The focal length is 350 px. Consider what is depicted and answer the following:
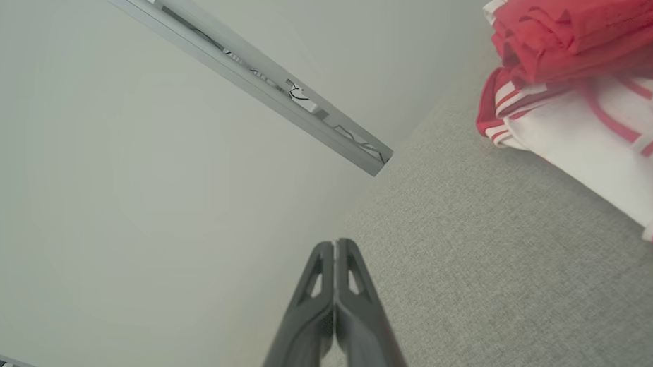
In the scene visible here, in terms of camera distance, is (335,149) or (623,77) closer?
(623,77)

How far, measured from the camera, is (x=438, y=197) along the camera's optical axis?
0.298 meters

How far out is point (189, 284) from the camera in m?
0.851

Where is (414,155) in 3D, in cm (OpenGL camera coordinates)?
(9.5, 2.9, -37.7)

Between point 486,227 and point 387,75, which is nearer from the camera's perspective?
point 486,227

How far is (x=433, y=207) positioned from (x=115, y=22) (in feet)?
2.212

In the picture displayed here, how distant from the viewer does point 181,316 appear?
884 mm

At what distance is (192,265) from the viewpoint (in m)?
0.834

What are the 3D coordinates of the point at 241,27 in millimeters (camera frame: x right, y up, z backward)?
(-155, 284, -669)

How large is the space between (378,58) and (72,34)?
22.07 inches

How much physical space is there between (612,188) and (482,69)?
21.5 centimetres

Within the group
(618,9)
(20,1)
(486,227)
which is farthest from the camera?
(20,1)

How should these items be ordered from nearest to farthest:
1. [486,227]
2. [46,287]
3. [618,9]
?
1. [618,9]
2. [486,227]
3. [46,287]

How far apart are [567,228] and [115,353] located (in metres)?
1.098

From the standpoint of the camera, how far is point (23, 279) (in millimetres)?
811

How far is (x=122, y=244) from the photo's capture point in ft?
2.638

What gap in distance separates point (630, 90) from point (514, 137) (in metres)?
0.065

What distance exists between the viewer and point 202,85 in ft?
2.315

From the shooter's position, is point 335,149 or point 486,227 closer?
point 486,227

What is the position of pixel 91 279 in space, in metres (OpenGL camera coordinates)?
(-0.571, -0.234, -0.825)

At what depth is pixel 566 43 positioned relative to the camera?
182 millimetres

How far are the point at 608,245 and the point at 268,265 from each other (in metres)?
0.754

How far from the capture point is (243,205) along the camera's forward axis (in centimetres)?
78.9
